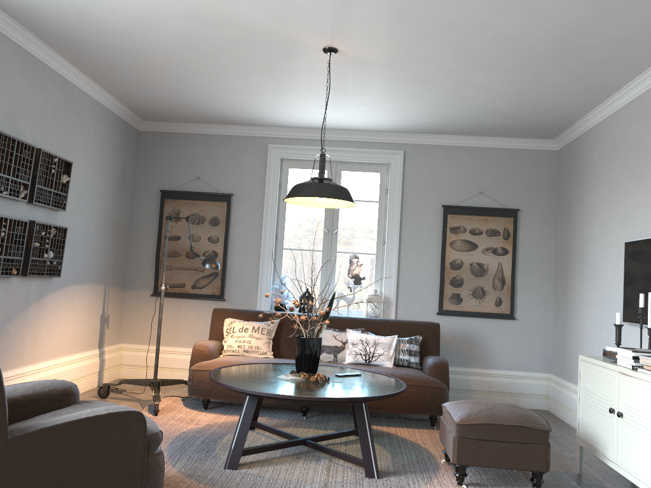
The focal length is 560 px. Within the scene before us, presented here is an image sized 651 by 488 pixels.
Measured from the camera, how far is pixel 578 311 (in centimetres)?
510

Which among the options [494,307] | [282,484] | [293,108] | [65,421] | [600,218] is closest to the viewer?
[65,421]

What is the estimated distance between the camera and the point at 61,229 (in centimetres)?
451

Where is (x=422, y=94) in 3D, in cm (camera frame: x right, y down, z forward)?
(81, -122, 469)

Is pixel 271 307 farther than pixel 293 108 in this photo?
Yes

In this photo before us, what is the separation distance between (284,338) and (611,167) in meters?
3.16

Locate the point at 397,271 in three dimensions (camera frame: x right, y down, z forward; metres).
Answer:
(0.74, 0.32, 5.82)

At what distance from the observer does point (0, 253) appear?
3806 mm

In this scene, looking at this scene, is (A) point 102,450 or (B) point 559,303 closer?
(A) point 102,450

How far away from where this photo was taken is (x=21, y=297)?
4.16 m

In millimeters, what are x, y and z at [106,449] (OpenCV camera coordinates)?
(-874, 835, 2249)

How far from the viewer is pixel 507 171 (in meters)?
5.88

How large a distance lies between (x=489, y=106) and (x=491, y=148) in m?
1.08

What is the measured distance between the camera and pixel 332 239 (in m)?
5.96

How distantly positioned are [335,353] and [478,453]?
1.97 meters

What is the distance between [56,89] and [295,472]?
3423 millimetres

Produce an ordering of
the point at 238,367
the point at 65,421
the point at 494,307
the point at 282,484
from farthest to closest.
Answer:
1. the point at 494,307
2. the point at 238,367
3. the point at 282,484
4. the point at 65,421

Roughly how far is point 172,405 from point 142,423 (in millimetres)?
2380

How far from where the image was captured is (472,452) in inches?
124

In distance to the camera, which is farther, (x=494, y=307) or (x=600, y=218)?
(x=494, y=307)

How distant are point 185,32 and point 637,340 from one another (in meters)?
3.80

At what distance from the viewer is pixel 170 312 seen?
596 centimetres

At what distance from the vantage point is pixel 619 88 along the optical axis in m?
4.29
